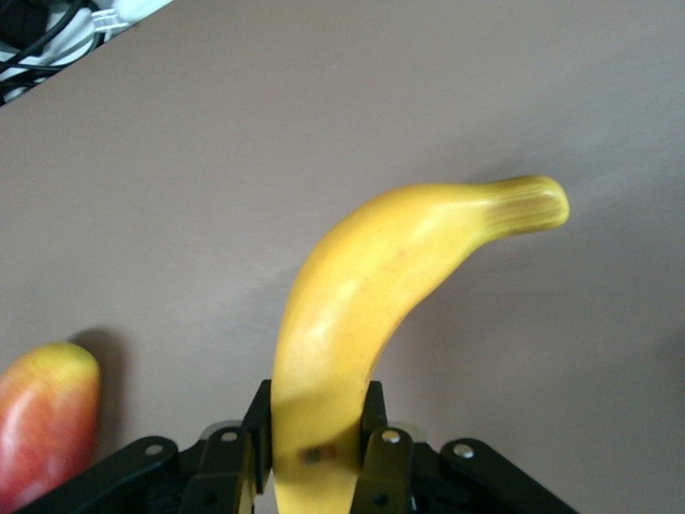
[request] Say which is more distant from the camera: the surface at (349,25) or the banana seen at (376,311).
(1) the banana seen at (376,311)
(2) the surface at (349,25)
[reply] 2
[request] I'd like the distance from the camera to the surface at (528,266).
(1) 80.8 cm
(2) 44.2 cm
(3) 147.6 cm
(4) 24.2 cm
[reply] 4
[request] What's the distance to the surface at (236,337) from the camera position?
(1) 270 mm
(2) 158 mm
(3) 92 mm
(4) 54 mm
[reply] 1
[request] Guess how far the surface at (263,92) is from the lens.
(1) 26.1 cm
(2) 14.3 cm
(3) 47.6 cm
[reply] 1
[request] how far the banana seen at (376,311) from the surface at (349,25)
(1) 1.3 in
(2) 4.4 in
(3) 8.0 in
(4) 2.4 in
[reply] 3
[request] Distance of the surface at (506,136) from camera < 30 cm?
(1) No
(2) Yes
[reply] 2
